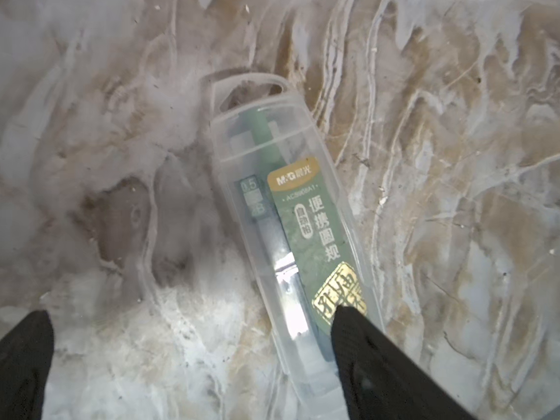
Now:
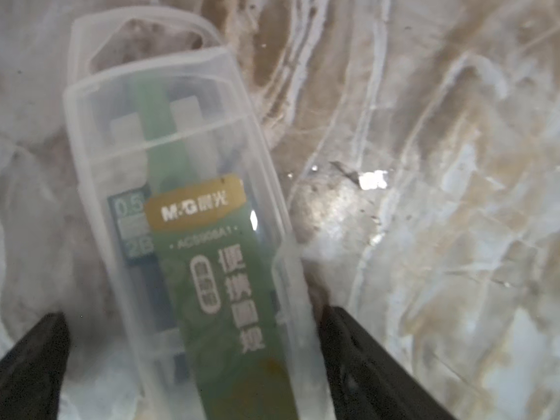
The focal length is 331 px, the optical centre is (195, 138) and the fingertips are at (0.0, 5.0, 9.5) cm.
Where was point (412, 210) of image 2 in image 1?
[401, 182]
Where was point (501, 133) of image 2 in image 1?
[443, 134]
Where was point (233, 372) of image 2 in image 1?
[323, 274]
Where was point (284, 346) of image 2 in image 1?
[350, 255]
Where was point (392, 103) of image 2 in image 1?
[382, 119]
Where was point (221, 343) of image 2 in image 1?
[315, 257]
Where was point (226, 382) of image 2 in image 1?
[320, 281]
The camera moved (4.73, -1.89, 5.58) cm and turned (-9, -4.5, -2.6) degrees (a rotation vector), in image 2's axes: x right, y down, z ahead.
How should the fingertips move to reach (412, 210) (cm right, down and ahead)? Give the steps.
Same point in image 1: (401, 182)
Lens distortion: small
Without the rotation = (401, 182) rotated by (9, 4.5, 2.6) degrees = (435, 141)
Shift in y = 141 − 210 = -69 px
Pixels from centre = 141 − 138 = 3 px
Depth = (focal length × move down − pixels from centre × move ahead) / shift = (331 × (-1.89) − 3 × 5.58) / (-69) = (-625.59 − 16.74) / (-69) = -642.33 / (-69) = 9.3 cm
Right of the camera = (x − centre x) × depth / focal length = (412 − 195) × 9.3 / 331 = 6.1 cm
Down from the camera = (y − centre y) × depth / focal length = (210 − 138) × 9.3 / 331 = 2.0 cm
Offset = (right, down, depth) − fingertips = (6.1, 2.0, 9.3) − (0.0, 5.0, 9.5) = (6.1, -3.0, -0.2) cm
If I closed now, would that point be between the fingertips? no
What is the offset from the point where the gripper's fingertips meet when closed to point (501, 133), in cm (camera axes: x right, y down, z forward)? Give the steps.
Same point in image 1: (443, 134)
Lens distortion: small
Without the rotation = (443, 134) rotated by (9, 4.5, 2.6) degrees = (491, 92)
Shift in y = 92 − 133 = -41 px
Pixels from centre = 92 − 138 = -46 px
Depth = (focal length × move down − pixels from centre × move ahead) / shift = (331 × (-1.89) − (-46) × 5.58) / (-41) = (-625.59 − (-256.68)) / (-41) = -368.91 / (-41) = 9.0 cm
Right of the camera = (x − centre x) × depth / focal length = (501 − 195) × 9.0 / 331 = 8.3 cm
Down from the camera = (y − centre y) × depth / focal length = (133 − 138) × 9.0 / 331 = -0.1 cm
Offset = (right, down, depth) − fingertips = (8.3, -0.1, 9.0) − (0.0, 5.0, 9.5) = (8.3, -5.1, -0.5) cm
If I closed now, would that point be between the fingertips? no
